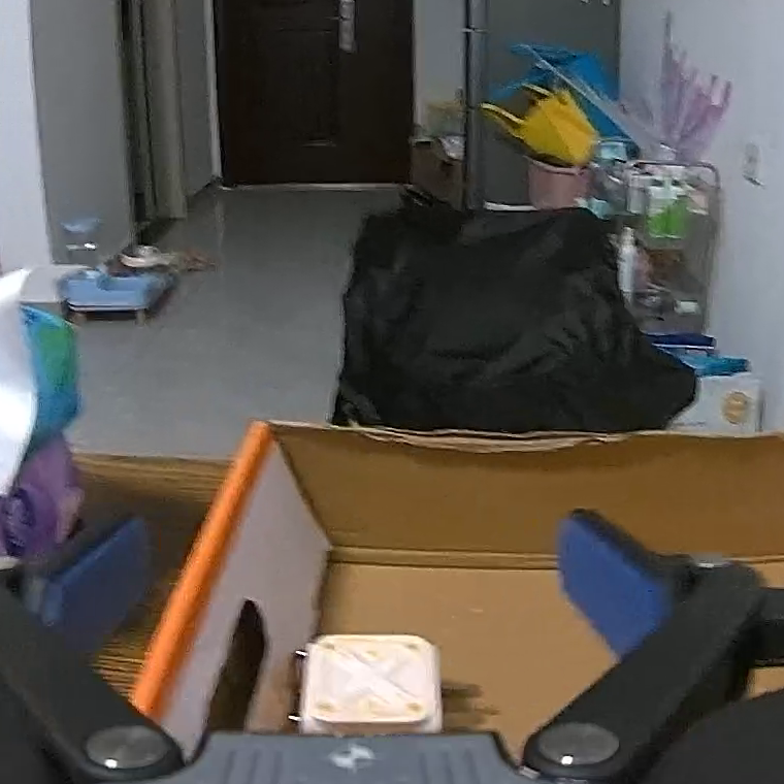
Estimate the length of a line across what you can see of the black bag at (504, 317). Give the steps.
Physical size ≈ 50.0 cm
Edge pixels: (343, 306), (636, 327)
Size in the image = √((636 - 343)² + (327 - 306)²) = 294 px
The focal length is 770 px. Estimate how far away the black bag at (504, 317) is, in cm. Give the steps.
Depth = focal length × physical size / size in the image = 770 × 50.0 / 294 = 131.0 cm
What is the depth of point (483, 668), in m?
0.269
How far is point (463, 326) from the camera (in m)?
1.334
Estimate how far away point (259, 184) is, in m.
4.523
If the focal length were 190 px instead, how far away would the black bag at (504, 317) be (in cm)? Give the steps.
Depth = focal length × physical size / size in the image = 190 × 50.0 / 294 = 32.3 cm
